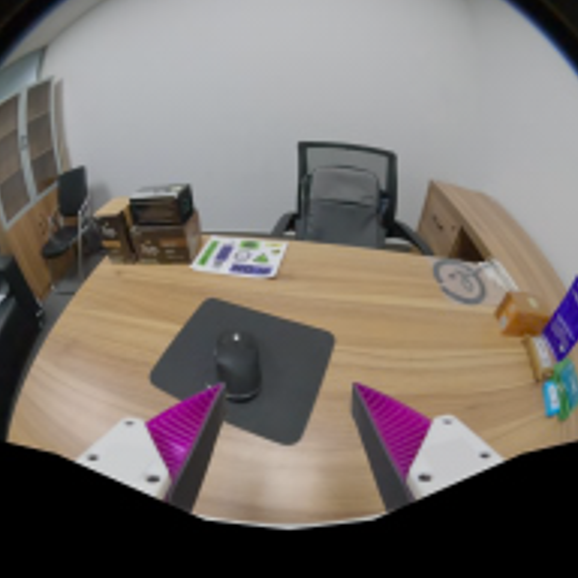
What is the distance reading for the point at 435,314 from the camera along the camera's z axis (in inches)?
18.92

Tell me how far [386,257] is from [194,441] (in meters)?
0.613

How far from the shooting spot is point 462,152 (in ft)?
4.193

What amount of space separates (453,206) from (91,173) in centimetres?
259.1

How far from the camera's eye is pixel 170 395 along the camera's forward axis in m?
0.350

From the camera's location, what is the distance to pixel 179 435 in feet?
0.320

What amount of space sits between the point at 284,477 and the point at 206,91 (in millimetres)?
1847

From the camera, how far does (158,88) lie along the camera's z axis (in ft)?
3.920

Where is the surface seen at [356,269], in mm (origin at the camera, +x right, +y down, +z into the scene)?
(152, -44, 580)

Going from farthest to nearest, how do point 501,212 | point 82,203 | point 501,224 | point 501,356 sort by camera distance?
point 82,203 > point 501,212 > point 501,224 > point 501,356

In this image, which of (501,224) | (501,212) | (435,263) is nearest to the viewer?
(435,263)

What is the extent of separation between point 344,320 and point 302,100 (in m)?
1.423

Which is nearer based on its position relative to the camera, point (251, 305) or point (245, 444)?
point (245, 444)

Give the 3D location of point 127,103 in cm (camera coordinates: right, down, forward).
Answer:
(-116.3, -134.1, 124.2)

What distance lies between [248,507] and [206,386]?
194 millimetres

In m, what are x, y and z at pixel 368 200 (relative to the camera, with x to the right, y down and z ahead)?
(0.303, -0.339, 0.934)

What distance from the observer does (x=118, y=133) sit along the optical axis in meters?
1.405

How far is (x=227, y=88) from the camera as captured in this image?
1234 millimetres

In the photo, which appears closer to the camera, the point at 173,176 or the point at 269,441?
the point at 269,441

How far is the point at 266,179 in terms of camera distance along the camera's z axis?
164.5 cm

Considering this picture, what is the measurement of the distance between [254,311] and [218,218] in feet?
5.150

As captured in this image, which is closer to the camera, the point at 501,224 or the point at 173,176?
the point at 501,224

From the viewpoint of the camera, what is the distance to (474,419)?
308mm
